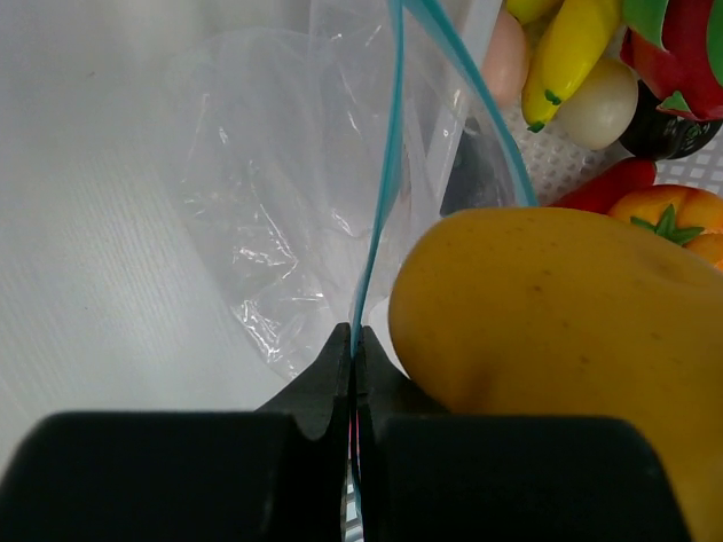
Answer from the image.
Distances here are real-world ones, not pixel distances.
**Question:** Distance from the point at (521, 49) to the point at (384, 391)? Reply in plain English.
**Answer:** Straight-line distance, the point at (384, 391) to the point at (521, 49): 243 mm.

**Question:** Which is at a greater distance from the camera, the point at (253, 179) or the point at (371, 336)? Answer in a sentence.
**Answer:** Checking the point at (253, 179) against the point at (371, 336), the farther from the camera turns out to be the point at (253, 179).

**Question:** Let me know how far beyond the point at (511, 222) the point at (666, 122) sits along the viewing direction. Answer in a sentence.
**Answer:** Behind the point at (511, 222), at a greater camera distance, sits the point at (666, 122), by 208 mm.

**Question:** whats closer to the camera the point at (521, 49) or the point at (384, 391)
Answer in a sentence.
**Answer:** When the point at (521, 49) and the point at (384, 391) are compared by distance to the camera, the closer is the point at (384, 391).

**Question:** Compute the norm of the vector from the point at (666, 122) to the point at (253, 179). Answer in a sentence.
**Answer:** The real-world distance between the point at (666, 122) and the point at (253, 179) is approximately 277 mm.

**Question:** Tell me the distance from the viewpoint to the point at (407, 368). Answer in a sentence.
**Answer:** The distance between the camera and the point at (407, 368) comes out to 94 mm.

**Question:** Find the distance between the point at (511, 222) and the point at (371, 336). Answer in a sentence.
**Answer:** The real-world distance between the point at (511, 222) and the point at (371, 336) is approximately 56 mm.

